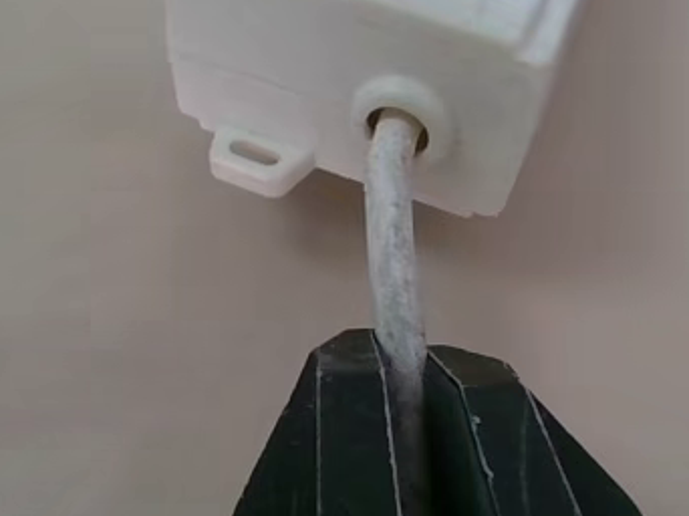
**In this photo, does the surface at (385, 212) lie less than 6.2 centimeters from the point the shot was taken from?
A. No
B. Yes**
A

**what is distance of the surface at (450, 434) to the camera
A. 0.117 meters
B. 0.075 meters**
B

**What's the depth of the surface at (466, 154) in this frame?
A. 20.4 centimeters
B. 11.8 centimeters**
B

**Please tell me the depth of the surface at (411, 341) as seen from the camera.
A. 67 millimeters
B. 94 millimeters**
B

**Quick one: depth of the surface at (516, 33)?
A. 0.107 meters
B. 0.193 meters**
A

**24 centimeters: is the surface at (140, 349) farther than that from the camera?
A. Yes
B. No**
B

